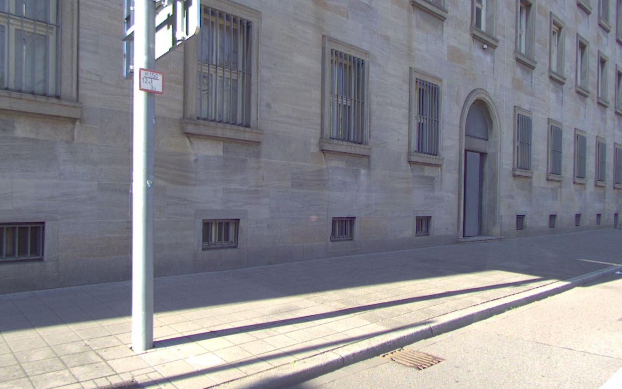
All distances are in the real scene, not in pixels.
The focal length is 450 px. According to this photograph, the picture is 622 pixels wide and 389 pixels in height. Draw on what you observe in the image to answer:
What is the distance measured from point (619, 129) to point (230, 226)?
26.2 m

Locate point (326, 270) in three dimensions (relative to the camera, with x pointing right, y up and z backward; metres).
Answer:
(0.27, -1.34, -8.32)

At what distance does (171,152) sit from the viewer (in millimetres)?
7354

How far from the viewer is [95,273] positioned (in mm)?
6437

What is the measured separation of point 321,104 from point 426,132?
4.71 metres

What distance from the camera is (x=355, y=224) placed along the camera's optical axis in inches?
423

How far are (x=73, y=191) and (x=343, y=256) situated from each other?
5.73 metres

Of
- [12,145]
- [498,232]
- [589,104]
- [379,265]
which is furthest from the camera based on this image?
[589,104]

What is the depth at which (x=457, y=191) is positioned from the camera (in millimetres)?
14013

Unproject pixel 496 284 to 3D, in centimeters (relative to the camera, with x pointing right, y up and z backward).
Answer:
(316, -149, -802)

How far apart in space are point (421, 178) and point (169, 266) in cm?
773

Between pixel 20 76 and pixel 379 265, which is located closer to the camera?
pixel 20 76

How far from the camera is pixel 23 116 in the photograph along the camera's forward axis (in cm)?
580

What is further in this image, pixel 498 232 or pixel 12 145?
pixel 498 232

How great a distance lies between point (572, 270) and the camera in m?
9.97

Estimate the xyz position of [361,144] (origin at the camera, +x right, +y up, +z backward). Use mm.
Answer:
(1164, 1125, -10660)

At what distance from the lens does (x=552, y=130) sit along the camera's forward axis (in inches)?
762

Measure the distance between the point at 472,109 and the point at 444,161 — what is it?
9.70ft

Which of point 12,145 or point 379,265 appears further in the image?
point 379,265

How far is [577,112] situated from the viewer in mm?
21546

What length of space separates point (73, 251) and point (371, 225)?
6.88m

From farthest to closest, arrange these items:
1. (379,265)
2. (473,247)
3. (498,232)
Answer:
(498,232)
(473,247)
(379,265)

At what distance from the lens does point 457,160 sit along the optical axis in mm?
14055
